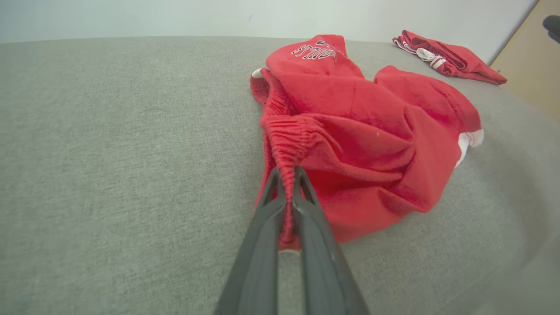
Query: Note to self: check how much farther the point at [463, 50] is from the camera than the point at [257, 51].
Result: 9.6 cm
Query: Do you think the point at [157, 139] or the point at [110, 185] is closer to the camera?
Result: the point at [110, 185]
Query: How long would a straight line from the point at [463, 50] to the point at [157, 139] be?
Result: 57.3 cm
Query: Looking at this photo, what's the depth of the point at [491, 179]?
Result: 22.3 cm
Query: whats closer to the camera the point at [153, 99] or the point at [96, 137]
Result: the point at [96, 137]
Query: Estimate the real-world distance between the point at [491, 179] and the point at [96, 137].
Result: 38.5 cm
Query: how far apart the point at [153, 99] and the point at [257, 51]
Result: 18.1 cm
